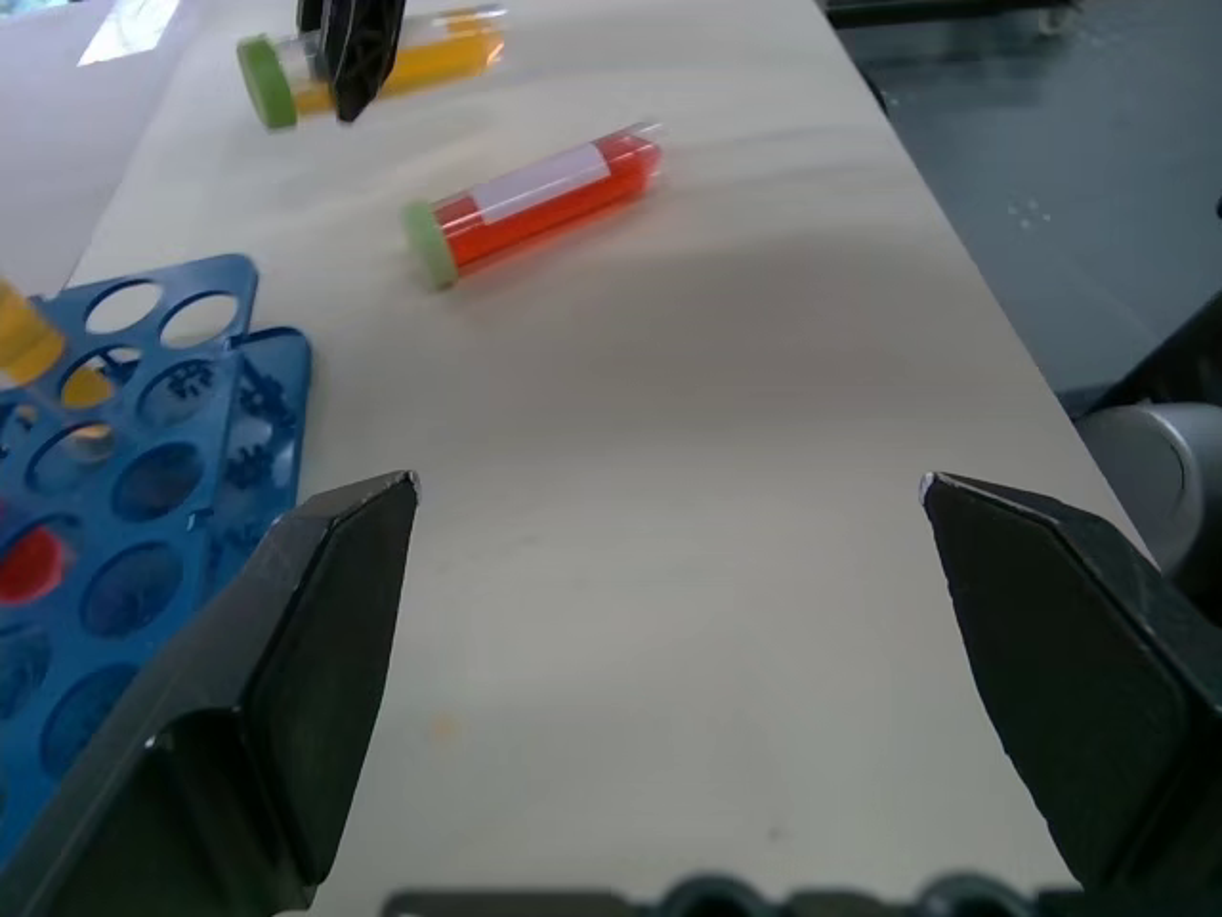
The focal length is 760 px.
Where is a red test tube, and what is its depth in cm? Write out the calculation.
Location: (461, 230)
Opposite edges: (417, 250), (653, 142)
Size in the image = sqrt((653 - 417)**2 + (250 - 142)**2) = 260 px
Actual size ~ 11.0 cm
Depth = focal length * actual size / size in the image = 760 * 11.0 / 260 = 32.2 cm
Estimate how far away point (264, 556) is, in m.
0.072
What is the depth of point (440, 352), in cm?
29.6
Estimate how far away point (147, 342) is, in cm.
26.0
